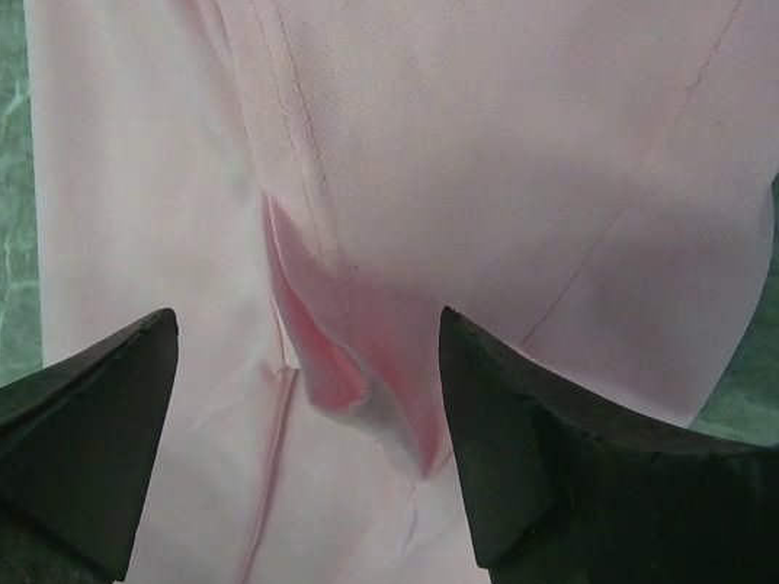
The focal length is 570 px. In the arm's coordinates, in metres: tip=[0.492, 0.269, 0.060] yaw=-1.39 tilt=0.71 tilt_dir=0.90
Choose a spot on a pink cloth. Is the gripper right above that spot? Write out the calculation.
Pink cloth: at (324, 124)
Where the gripper would land: (369, 273)
Offset right in the image ≈ -0.016 m
Offset up in the image ≈ 0.045 m
Image right, in the arm's axes = (cos(yaw), sin(yaw)) = (cos(-1.39), sin(-1.39)) = (0.180, -0.984)
Image up, in the arm's axes = (-sin(yaw), cos(yaw)) = (0.984, 0.180)
Move = offset right × image right + offset up × image up = -0.016 × (0.180, -0.984) + 0.045 × (0.984, 0.180) = (0.041, 0.024) m
Goal = tip + move = (0.492, 0.269) + (0.041, 0.024) = (0.533, 0.293) m
Length of the move = √(0.041² + 0.024²) = 0.048 m
Lined up (within 0.02 m)? 0.048 ≥ 0.02, so no
